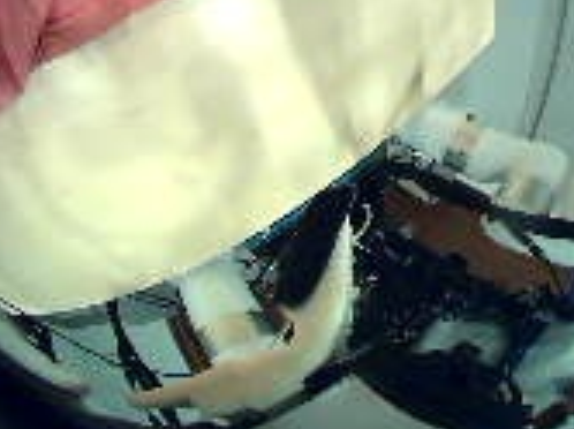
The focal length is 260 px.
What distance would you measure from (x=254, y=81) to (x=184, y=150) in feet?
0.310

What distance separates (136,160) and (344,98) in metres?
0.239

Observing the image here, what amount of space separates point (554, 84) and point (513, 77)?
0.670 feet

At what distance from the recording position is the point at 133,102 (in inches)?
7.74

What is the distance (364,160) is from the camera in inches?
19.71

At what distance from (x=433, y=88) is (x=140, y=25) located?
475 mm

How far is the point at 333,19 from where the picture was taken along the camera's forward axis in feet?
0.700

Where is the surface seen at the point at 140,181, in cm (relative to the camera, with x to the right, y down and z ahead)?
(-13.9, -1.5, 25.8)

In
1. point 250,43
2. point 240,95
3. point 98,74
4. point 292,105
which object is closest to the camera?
point 98,74

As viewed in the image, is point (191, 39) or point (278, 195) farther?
point (278, 195)

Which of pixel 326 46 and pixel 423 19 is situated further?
pixel 423 19

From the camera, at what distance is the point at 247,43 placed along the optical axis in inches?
7.76

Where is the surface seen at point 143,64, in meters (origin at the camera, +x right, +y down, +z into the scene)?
(-0.118, -0.097, 0.176)

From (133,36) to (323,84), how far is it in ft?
0.660

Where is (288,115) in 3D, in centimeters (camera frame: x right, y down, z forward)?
(0.1, -10.3, 27.9)

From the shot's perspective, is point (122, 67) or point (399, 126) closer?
point (122, 67)

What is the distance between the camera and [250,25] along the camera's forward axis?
0.608 ft

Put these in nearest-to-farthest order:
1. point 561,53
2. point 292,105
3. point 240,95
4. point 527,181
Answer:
point 240,95 → point 292,105 → point 527,181 → point 561,53

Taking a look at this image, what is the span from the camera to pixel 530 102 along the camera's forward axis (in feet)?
2.879

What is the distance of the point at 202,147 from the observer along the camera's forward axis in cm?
25.9

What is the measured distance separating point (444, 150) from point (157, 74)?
17.18 inches

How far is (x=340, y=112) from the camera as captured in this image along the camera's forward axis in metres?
0.317

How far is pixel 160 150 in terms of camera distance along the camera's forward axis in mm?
242
